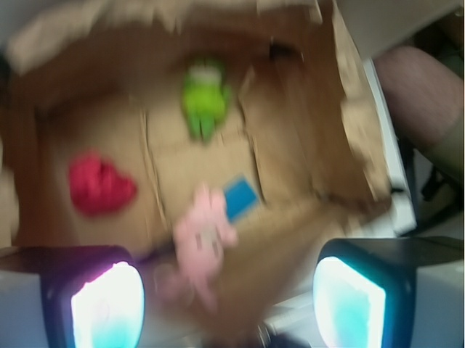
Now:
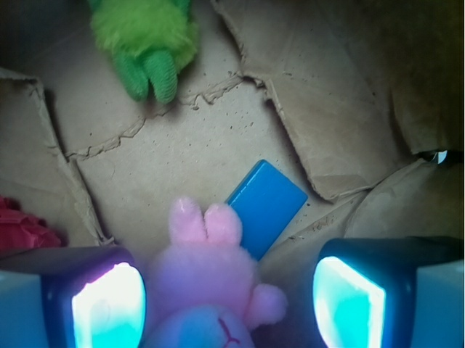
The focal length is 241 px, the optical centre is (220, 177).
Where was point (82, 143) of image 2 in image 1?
[156, 141]
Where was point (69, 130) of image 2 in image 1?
[151, 135]
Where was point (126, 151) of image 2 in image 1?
[177, 154]
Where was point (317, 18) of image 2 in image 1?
[287, 111]
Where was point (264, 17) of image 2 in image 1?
[260, 106]
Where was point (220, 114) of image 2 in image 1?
[227, 147]
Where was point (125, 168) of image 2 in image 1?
[175, 162]
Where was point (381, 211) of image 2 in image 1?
[292, 212]
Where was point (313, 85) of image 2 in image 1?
[276, 144]
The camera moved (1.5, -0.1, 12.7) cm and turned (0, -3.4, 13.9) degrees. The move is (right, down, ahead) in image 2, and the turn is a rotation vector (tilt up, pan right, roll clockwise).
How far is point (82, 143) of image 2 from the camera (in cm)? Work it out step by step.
In image 1: (156, 141)
Lens distortion: small
Without the rotation = (156, 141) rotated by (0, 3.4, -13.9) degrees = (164, 156)
Parallax in x = 164 − 82 = 82 px
Pixels from centre = 164 − 220 = -56 px
Depth = (focal length × move right − pixels from centre × move ahead) ÷ parallax = (241 × 1.5 − (-56) × 12.7) ÷ 82 = (361.5 − (-711.2)) ÷ 82 = 1072.7 ÷ 82 = 13.1 cm
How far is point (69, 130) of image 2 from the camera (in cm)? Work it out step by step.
In image 1: (151, 135)
Lens distortion: too large to triangulate
Depth ≈ 12.3 cm
